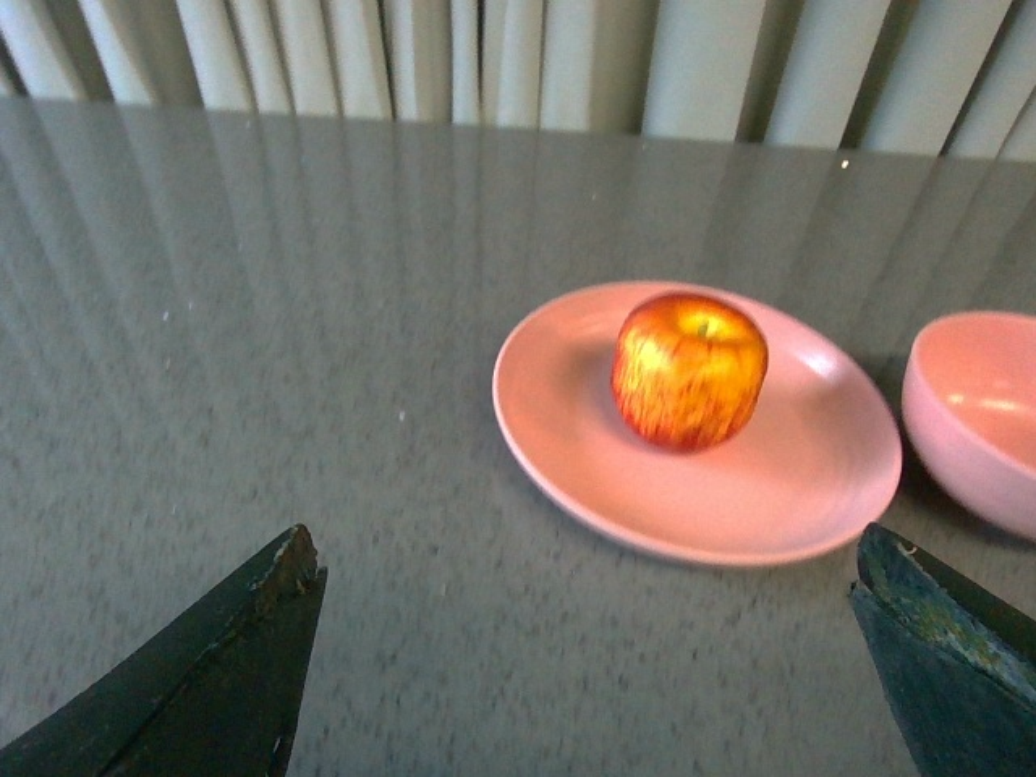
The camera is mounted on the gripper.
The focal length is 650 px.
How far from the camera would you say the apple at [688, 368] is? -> 0.272 metres
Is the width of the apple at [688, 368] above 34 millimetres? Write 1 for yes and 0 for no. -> 1
